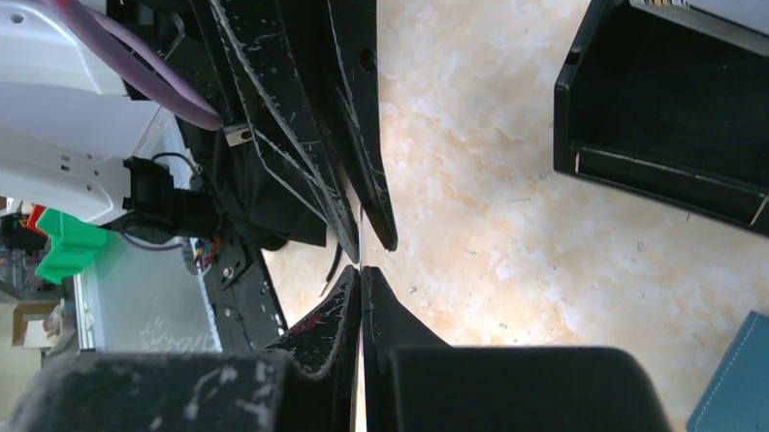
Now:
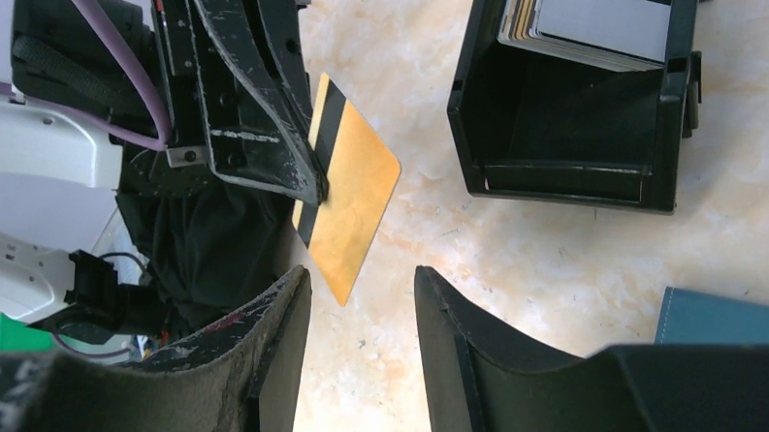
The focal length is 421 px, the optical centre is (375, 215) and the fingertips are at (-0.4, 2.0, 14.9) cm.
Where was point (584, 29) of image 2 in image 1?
[747, 4]
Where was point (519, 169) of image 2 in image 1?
[619, 159]
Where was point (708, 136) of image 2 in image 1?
out of view
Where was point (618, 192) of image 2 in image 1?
[727, 206]
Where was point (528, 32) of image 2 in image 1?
out of view
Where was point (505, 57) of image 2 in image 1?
[630, 19]
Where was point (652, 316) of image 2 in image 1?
[724, 331]
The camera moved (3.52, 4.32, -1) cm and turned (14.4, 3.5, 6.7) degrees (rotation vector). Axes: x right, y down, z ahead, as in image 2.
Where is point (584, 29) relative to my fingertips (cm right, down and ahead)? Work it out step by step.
Match in image 1: (747, 4)
Lens distortion: small
Without the rotation = (747, 4) rotated by (-14.4, -3.5, -6.7) degrees = (655, 96)
Disparity in x = 655 - 584 = 71 px
Pixels from centre = 655 - 375 = 280 px
Depth = (focal length * move right - pixels from centre * move ahead) / disparity = (421 * 3.52 - 280 * (-1)) / 71 = (1481.92 - (-280)) / 71 = 1761.92 / 71 = 24.8 cm
Right of the camera ~ 12.5 cm
Down from the camera ~ -11.1 cm
From the fingertips = (right, down, depth) - fingertips = (12.5, -11.1, 24.8) - (-0.4, 2.0, 14.9) = (12.9, -13.1, 9.9) cm
Between the fingers? no
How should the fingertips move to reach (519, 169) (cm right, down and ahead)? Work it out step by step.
Match in image 1: (619, 159)
Lens distortion: small
Without the rotation = (619, 159) rotated by (-14.4, -3.5, -6.7) degrees = (582, 240)
Disparity in y = 240 - 169 = 71 px
Pixels from centre = 240 - 215 = 25 px
Depth = (focal length * move down - pixels from centre * move ahead) / disparity = (421 * 4.32 - 25 * (-1)) / 71 = (1818.72 - (-25)) / 71 = 1843.72 / 71 = 26.0 cm
Right of the camera = (x - centre x) * depth / focal length = (519 - 375) * 26.0 / 421 = 8.9 cm
Down from the camera = (y - centre y) * depth / focal length = (169 - 215) * 26.0 / 421 = -2.8 cm
From the fingertips = (right, down, depth) - fingertips = (8.9, -2.8, 26.0) - (-0.4, 2.0, 14.9) = (9.3, -4.8, 11.1) cm
Between the fingers? no
